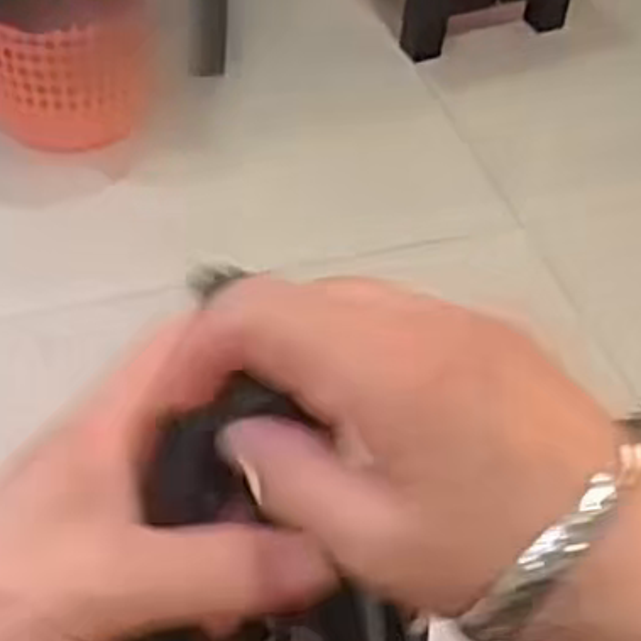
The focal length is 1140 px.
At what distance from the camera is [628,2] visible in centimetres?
208.1

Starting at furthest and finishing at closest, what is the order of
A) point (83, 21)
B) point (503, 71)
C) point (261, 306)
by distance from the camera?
point (503, 71), point (83, 21), point (261, 306)

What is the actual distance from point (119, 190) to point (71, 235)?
0.092 meters

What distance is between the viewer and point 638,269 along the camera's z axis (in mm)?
2056

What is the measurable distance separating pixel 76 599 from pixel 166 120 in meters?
1.365

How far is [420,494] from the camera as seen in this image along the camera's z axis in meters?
0.242

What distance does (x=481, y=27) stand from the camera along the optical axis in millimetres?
1921

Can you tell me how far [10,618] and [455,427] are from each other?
112 millimetres

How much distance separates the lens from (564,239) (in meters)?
2.043

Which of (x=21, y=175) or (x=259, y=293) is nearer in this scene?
(x=259, y=293)

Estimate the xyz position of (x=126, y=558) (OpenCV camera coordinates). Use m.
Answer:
(-0.046, 0.056, 0.269)

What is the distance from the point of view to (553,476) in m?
0.237

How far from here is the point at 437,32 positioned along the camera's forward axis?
70.90 inches

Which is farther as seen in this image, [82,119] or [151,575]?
[82,119]

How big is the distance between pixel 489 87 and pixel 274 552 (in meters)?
1.758

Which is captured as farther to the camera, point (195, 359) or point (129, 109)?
point (129, 109)

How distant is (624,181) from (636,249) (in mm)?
121

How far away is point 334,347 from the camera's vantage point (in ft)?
0.818

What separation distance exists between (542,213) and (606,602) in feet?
6.066

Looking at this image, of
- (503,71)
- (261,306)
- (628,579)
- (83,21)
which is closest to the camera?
(628,579)

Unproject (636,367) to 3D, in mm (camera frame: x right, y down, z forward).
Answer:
(569, 86, 2065)

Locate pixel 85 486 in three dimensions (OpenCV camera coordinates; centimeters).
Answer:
(-5.9, 4.1, 28.4)

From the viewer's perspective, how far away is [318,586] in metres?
0.282
